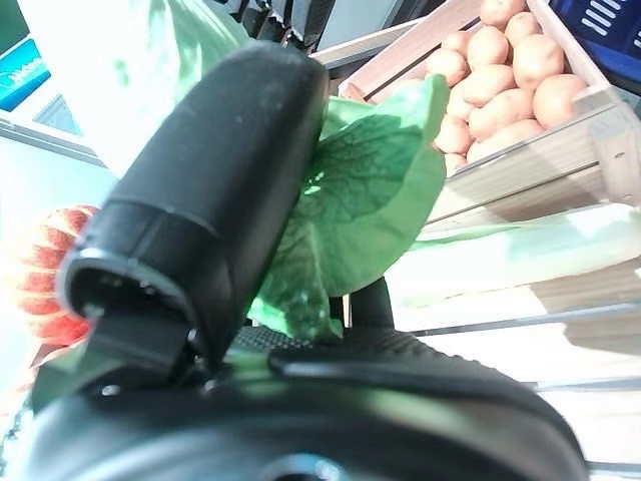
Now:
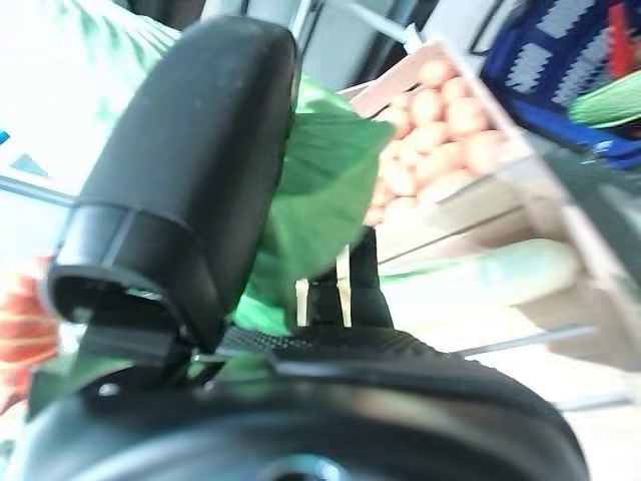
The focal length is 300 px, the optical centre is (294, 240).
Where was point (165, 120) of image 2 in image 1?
moved
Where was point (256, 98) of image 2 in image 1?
on the gripper
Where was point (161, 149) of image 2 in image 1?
moved
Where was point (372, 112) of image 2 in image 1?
[418, 55]
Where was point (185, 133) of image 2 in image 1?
moved
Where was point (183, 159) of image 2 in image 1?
moved
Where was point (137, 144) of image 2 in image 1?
moved
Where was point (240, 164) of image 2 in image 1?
on the gripper
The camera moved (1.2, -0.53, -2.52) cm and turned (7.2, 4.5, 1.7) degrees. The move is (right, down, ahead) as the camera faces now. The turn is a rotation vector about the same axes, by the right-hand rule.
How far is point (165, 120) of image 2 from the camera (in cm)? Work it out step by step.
In image 1: it moved, so can't triangulate
Depth ≈ 5.6 cm
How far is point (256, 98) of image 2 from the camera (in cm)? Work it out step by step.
In image 1: it moves with the camera, so can't triangulate
Depth ≈ 6.4 cm
